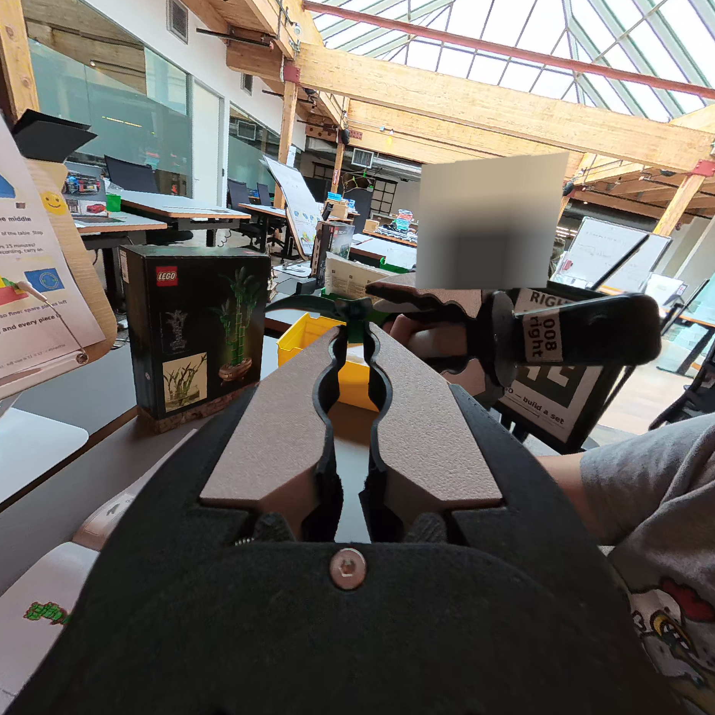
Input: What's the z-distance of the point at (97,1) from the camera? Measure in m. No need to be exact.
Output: 3.44 m
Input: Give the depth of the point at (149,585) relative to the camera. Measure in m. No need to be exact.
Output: 0.05 m
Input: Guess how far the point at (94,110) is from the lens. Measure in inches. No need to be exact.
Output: 149 in
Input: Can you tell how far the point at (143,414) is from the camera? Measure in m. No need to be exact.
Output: 0.47 m
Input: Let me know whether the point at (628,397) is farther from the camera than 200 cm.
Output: Yes
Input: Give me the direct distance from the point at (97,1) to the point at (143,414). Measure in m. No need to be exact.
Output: 5.71 m
